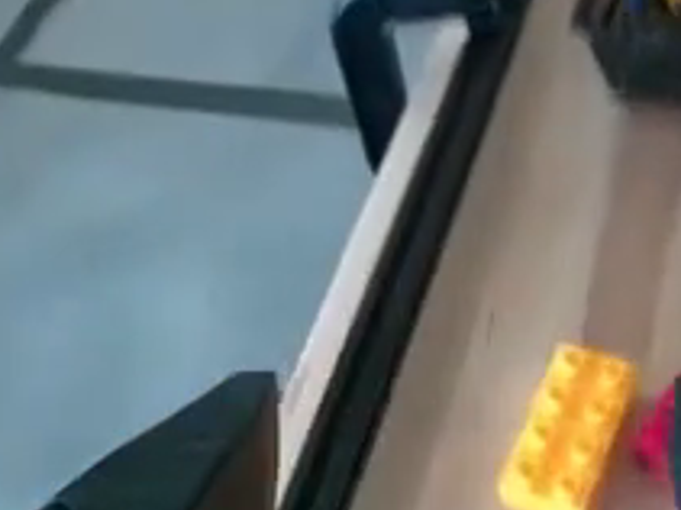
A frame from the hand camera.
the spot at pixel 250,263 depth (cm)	166.5
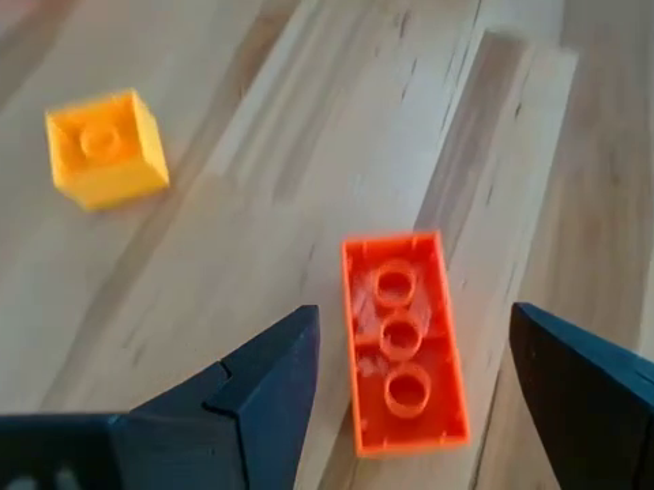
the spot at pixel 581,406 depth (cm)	7.1
